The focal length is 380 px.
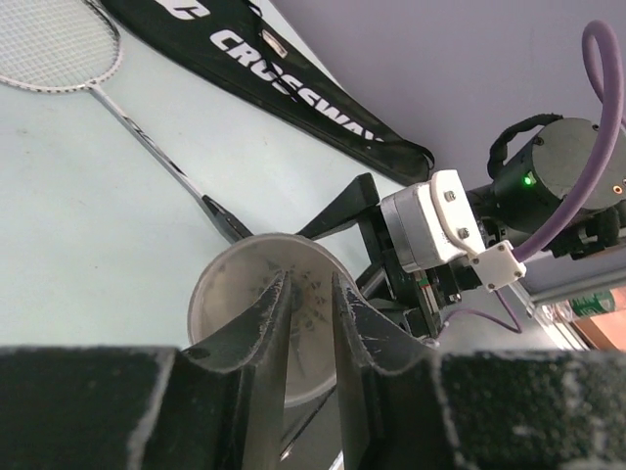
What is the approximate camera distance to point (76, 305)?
42.2cm

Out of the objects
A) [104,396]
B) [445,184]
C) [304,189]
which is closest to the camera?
[104,396]

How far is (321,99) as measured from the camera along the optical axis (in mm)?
743

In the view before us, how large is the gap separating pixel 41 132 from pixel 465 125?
2.311ft

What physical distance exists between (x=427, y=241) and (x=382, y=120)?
2.375ft

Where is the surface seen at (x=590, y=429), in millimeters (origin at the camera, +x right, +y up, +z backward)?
(22, -15, -30)

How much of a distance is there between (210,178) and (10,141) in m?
0.24

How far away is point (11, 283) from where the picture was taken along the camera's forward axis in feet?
1.32

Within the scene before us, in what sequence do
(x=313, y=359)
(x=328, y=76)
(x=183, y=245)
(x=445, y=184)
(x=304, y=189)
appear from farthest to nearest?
1. (x=328, y=76)
2. (x=304, y=189)
3. (x=183, y=245)
4. (x=445, y=184)
5. (x=313, y=359)

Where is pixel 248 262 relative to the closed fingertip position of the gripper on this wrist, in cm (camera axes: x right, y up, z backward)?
(-2.7, 0.7, -1.2)

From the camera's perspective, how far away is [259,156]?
62.6cm

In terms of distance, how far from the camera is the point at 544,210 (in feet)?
0.70

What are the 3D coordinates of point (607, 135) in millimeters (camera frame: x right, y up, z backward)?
(124, 44, -161)

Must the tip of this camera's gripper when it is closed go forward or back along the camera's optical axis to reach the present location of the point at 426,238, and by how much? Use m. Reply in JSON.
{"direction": "forward", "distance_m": 0.037}

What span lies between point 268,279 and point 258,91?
1.909 feet

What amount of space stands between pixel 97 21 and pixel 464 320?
78.7 centimetres

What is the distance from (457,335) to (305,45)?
650 millimetres

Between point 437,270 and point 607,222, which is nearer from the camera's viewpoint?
point 437,270

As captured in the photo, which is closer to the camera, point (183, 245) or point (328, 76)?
point (183, 245)

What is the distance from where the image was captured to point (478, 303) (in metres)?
0.74

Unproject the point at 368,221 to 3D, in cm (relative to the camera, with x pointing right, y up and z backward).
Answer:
(4.0, 1.2, -29.5)

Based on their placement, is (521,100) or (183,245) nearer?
(183,245)

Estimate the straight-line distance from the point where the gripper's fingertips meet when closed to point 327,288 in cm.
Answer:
1.3

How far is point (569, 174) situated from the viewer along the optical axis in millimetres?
202

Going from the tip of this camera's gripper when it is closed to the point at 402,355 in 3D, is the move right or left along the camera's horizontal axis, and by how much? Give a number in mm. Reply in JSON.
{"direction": "right", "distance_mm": 19}

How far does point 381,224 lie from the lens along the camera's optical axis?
28.9cm

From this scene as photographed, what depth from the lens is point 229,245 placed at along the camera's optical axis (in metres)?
0.54
